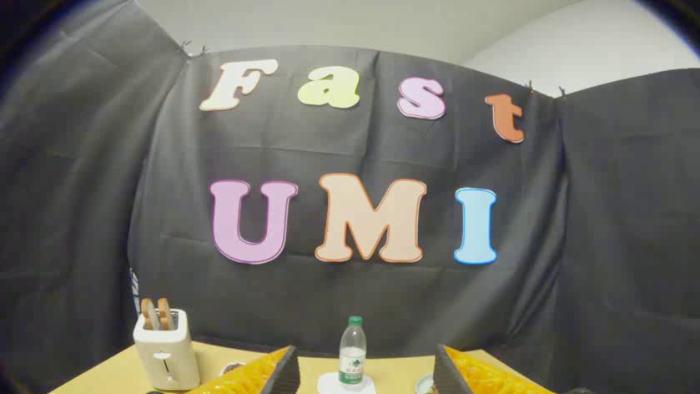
- depth reading for the coaster at (346, 389): 0.474 m
- distance camera to the point at (247, 373): 0.092 m
- depth at the point at (382, 46): 2.074 m
